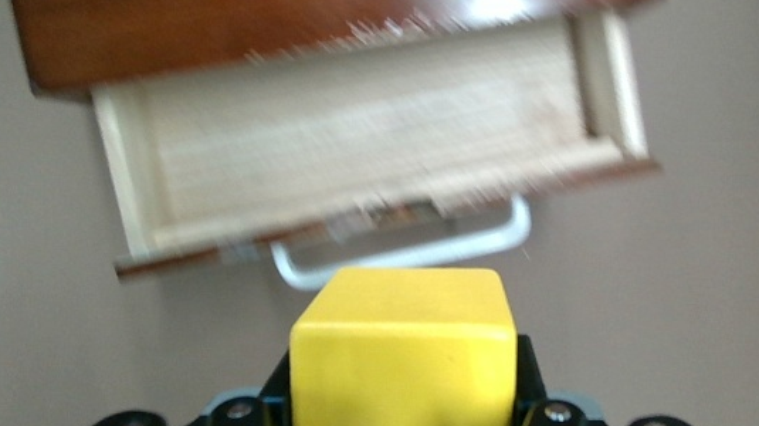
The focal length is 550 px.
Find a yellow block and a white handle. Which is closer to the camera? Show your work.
Yellow block: pixel (403, 354), depth: about 11.9 cm
White handle: pixel (498, 239), depth: about 34.6 cm
Depths: 11.9 < 34.6
Answer: yellow block
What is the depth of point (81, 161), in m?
0.480
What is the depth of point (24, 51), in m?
0.278
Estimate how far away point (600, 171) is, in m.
0.329
